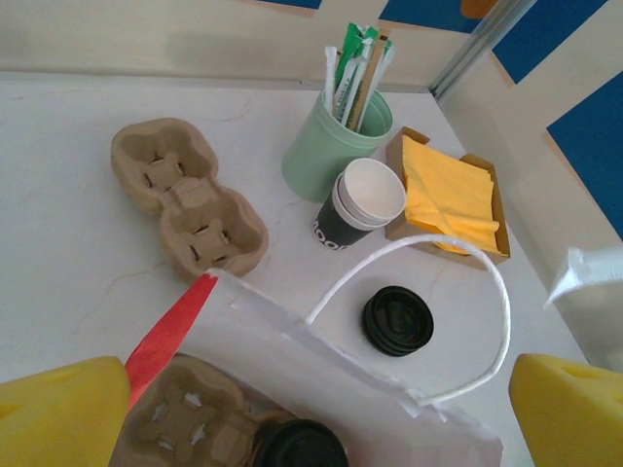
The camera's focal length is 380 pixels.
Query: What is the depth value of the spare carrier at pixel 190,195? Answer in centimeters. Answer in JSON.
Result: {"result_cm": 42.6}
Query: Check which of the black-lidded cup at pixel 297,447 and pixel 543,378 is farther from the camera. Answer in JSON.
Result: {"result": "black-lidded cup at pixel 297,447"}
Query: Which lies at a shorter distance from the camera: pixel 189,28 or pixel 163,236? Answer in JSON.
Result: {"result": "pixel 163,236"}
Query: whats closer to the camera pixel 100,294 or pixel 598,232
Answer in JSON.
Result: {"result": "pixel 100,294"}
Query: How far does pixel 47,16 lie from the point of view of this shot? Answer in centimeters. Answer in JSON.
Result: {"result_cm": 47.4}
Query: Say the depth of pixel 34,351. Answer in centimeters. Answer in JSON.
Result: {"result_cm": 37.2}
